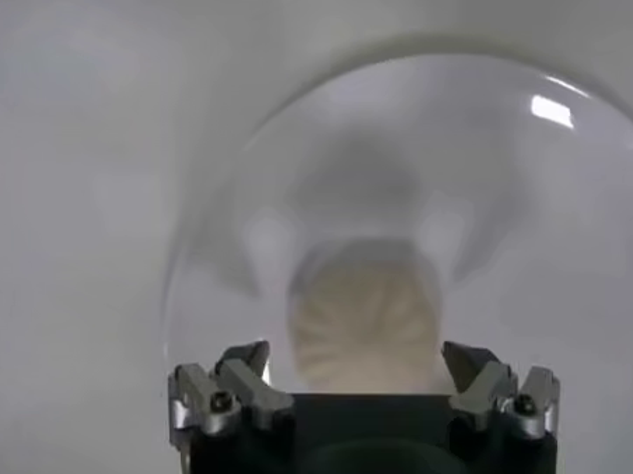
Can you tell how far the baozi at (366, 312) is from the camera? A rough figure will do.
0.26 m
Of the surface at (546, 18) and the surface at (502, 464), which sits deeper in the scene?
The surface at (546, 18)
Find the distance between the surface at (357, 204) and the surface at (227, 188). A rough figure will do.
0.07 m
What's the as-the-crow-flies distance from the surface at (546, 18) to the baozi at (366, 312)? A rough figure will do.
0.21 m
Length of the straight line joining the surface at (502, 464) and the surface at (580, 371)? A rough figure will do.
0.18 m
